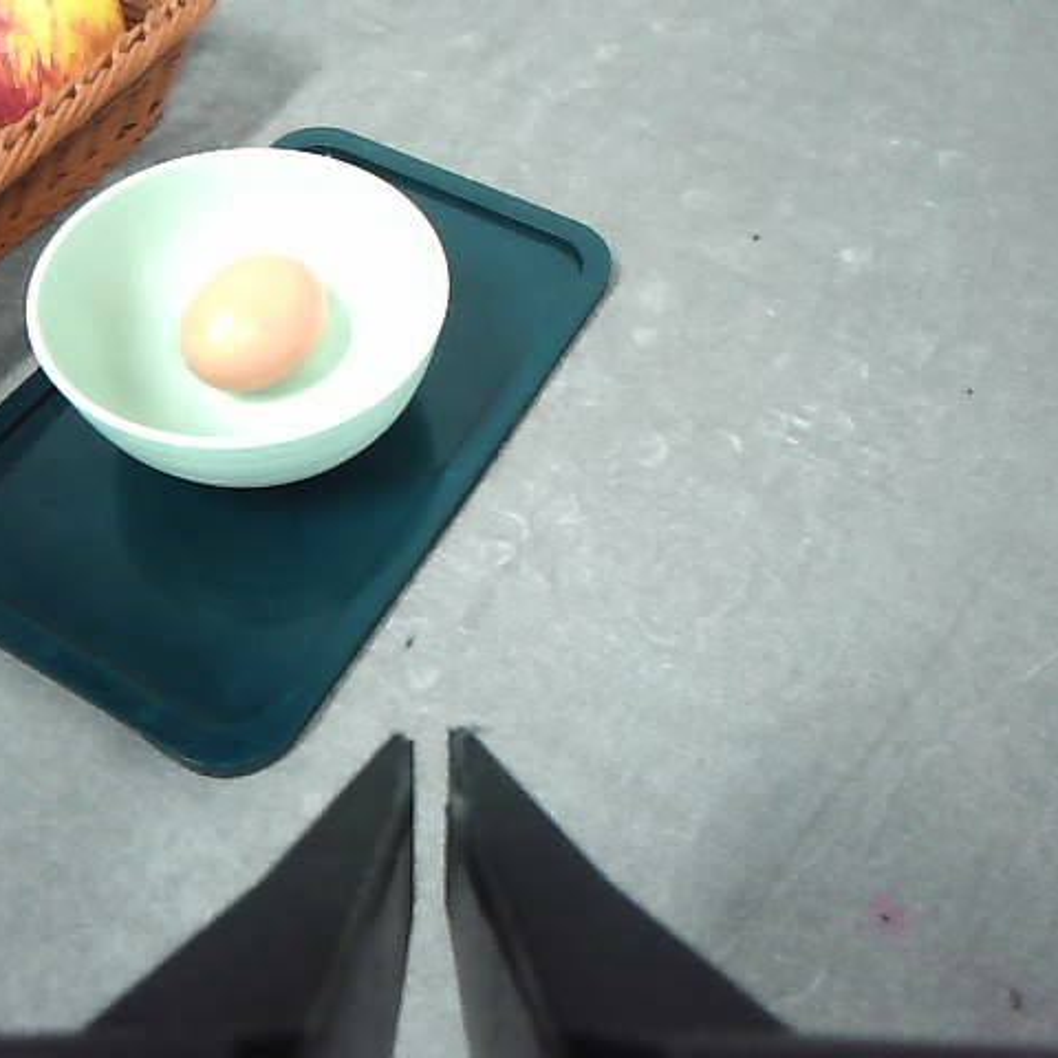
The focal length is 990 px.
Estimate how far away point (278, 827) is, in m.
0.293
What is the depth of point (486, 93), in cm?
48.0
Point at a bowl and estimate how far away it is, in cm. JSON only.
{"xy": [117, 274], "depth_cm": 35.2}
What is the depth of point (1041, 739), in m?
0.311
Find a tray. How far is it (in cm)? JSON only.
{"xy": [206, 611], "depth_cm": 32.7}
